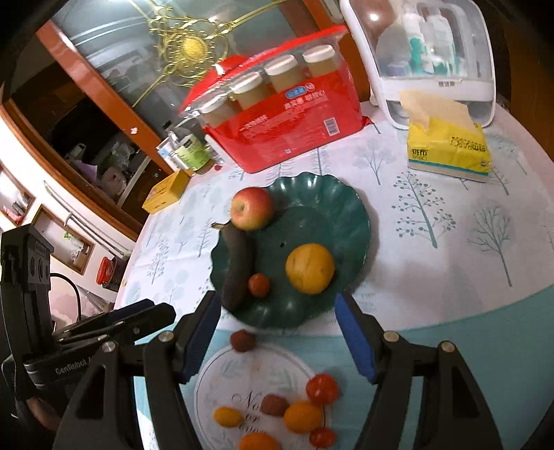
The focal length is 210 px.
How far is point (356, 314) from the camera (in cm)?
9.0
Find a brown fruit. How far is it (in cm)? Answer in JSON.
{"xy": [274, 405], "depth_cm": 17.1}
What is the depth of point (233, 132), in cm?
34.3
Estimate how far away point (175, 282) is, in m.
0.390
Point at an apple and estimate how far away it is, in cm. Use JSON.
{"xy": [251, 204], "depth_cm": 30.3}
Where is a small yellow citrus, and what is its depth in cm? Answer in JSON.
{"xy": [310, 264], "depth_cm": 21.4}
